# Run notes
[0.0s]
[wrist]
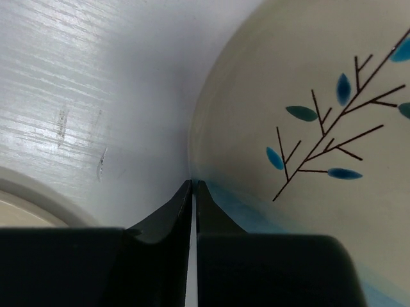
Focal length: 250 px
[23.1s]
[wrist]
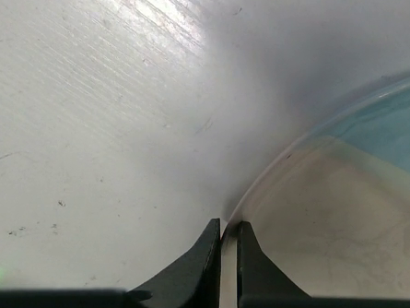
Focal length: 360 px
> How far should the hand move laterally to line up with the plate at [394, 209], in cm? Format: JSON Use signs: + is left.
{"left_cm": -6.6}
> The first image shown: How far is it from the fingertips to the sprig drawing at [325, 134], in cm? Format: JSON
{"value_cm": 8.5}
